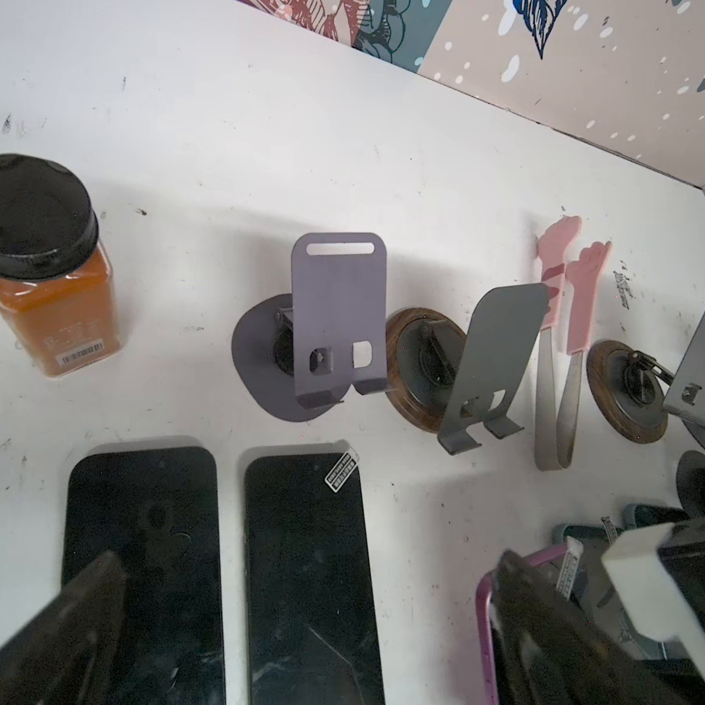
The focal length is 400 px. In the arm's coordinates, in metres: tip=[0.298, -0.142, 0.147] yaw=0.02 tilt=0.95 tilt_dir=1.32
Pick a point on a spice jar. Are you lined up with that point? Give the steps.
Spice jar: pixel (20, 209)
Where the gripper would land if lowered straight down: (212, 556)
Error right in the picture ≈ -0.090 m
Error up in the picture ≈ 0.103 m
Picture right, in the arm's axes = (cos(yaw), sin(yaw)) = (cos(0.02), sin(0.02)) = (1.000, 0.020)
Picture up, in the arm's axes = (-sin(yaw), cos(yaw)) = (-0.020, 1.000)
Move = error right × picture right + error up × picture up = -0.090 × (1.000, 0.020) + 0.103 × (-0.020, 1.000) = (-0.092, 0.101) m
Goal = tip + move = (0.298, -0.142) + (-0.092, 0.101) = (0.206, -0.041) m
Length of the move = √((-0.092)² + 0.101²) = 0.137 m
Lined up (within 0.02 m)? 0.137 ≥ 0.02, so no
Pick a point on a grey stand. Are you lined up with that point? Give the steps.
Grey stand: pixel (509, 312)
Where the gripper would land if lowered straight down: (212, 556)
Error right in the picture ≈ 0.140 m
Error up in the picture ≈ 0.114 m
Picture right, in the arm's axes = (cos(yaw), sin(yaw)) = (cos(0.02), sin(0.02)) = (1.000, 0.020)
Picture up, in the arm's axes = (-sin(yaw), cos(yaw)) = (-0.020, 1.000)
Move = error right × picture right + error up × picture up = 0.140 × (1.000, 0.020) + 0.114 × (-0.020, 1.000) = (0.138, 0.117) m
Goal = tip + move = (0.298, -0.142) + (0.138, 0.117) = (0.436, -0.025) m
Length of the move = √(0.138² + 0.117²) = 0.181 m
Lined up (within 0.02 m)? 0.181 ≥ 0.02, so no
